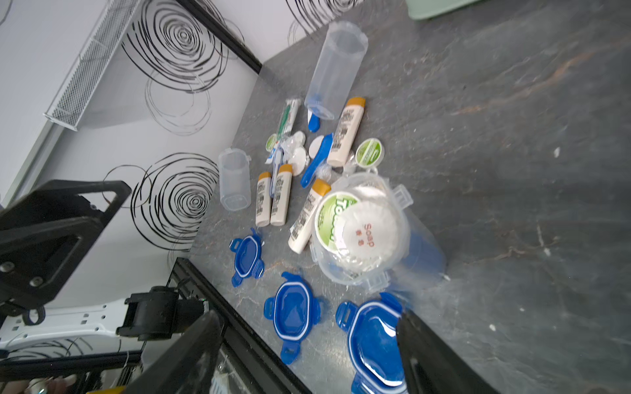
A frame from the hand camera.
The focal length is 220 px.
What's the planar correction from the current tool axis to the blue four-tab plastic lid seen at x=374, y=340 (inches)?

right 2.9, down 6.6

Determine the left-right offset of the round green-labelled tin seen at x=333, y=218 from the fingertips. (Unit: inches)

right 0.7

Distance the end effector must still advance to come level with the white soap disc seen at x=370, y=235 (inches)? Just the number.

2.3

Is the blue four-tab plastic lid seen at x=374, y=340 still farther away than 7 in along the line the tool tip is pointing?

No

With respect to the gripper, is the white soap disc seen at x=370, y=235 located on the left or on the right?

right

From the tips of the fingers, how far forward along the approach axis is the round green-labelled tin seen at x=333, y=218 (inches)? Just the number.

3.5

